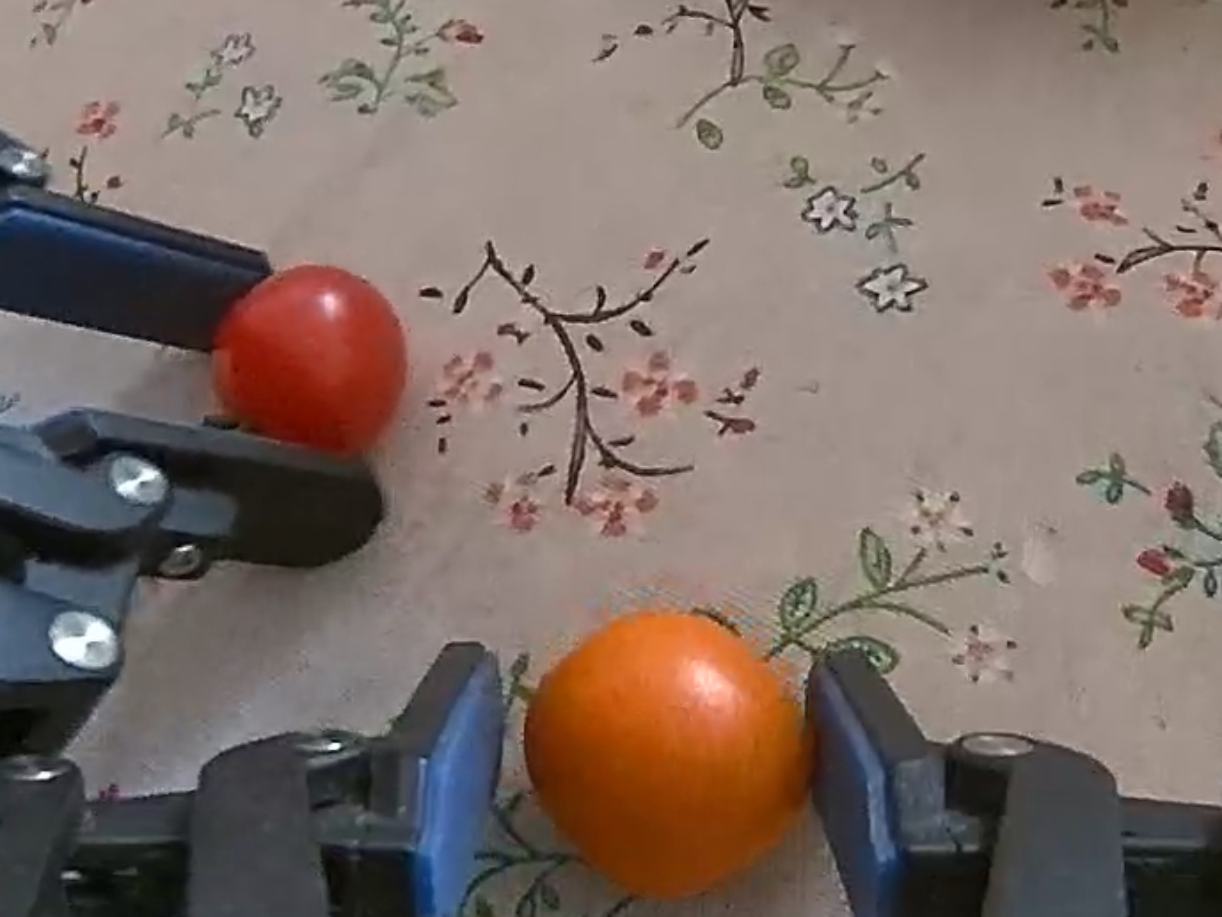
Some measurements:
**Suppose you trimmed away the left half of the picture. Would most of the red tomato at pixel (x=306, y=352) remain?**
no

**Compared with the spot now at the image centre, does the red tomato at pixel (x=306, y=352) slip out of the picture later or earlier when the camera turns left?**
later

